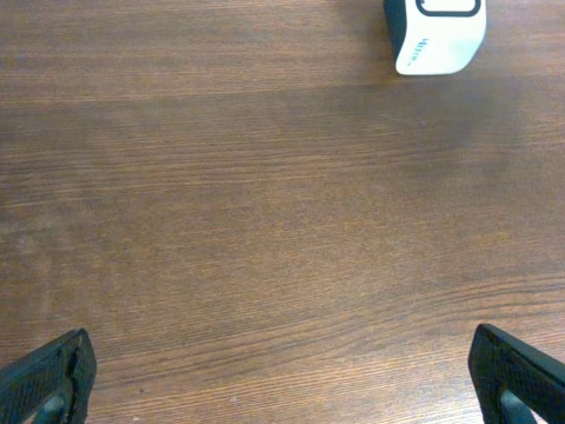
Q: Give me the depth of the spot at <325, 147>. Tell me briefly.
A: 399mm, roughly.
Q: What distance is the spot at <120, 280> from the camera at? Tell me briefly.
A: That's 332mm.
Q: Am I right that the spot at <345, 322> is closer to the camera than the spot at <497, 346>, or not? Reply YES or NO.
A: NO.
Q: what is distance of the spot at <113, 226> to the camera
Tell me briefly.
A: It's about 348mm away.
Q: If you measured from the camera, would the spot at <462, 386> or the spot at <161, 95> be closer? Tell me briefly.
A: The spot at <462, 386> is nearer the lens.
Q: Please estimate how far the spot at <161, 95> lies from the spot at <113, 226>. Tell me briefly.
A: Best guess: 147mm.
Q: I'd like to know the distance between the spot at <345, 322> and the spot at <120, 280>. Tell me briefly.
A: Best guess: 200mm.
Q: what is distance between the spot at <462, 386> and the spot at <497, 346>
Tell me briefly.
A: Estimated: 297mm.
